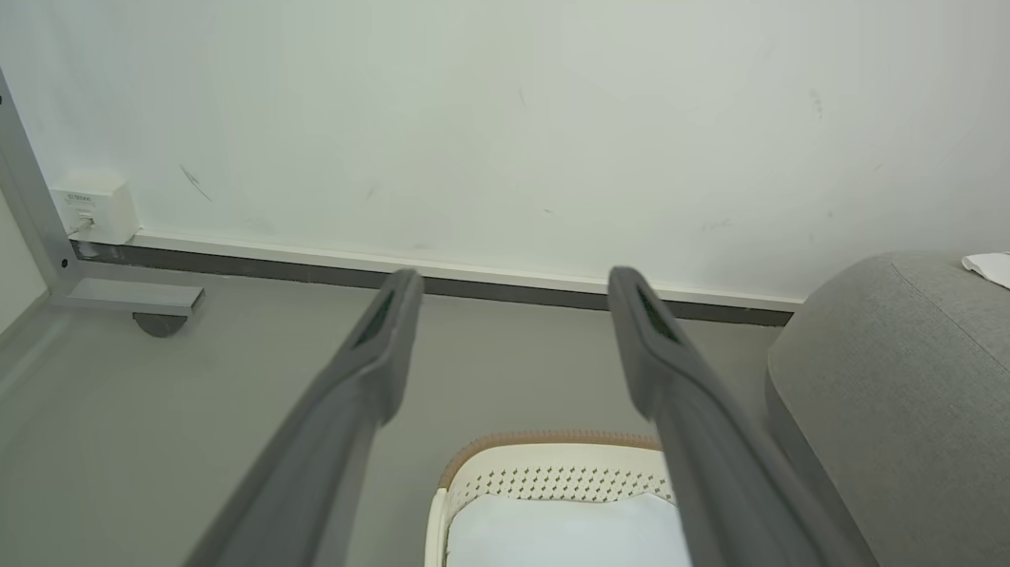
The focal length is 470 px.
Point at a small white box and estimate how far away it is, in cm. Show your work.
Pixel: (95, 205)
Endpoints: (85, 175), (106, 242)
Size in the image = sqrt((106 - 85)^2 + (242 - 175)^2) = 70 px
Actual size ≈ 10.5 cm
Depth = focal length * actual size / size in the image = 470 * 10.5 / 70 = 70.5 cm
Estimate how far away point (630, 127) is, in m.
0.688
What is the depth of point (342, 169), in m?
0.708
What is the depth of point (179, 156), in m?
0.683
